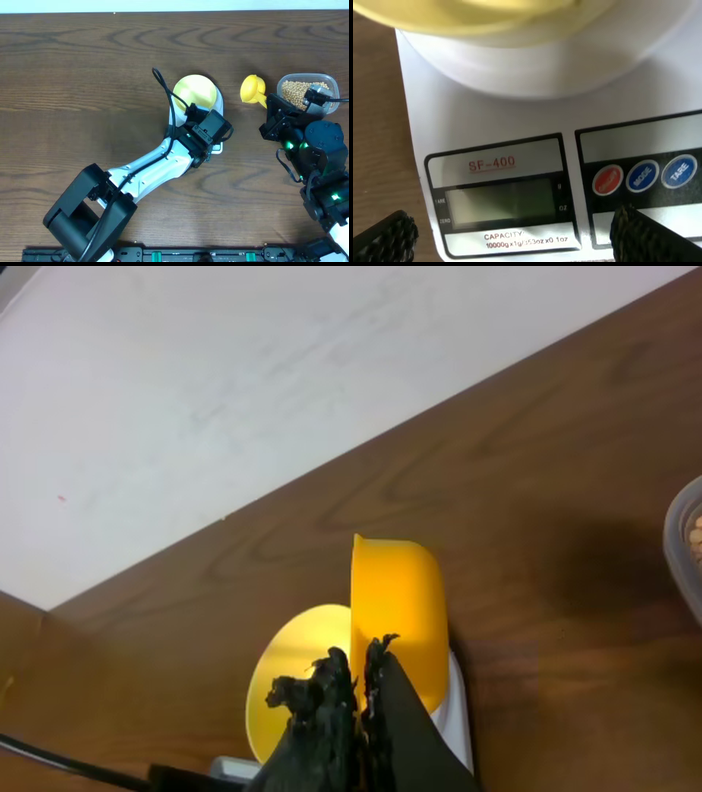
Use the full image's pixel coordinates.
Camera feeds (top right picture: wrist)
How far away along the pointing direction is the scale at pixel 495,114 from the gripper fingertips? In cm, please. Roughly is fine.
4 cm
